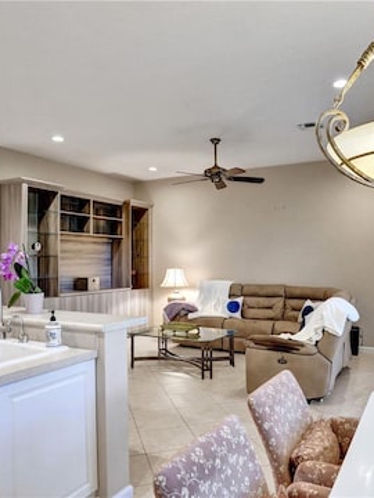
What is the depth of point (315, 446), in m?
1.704
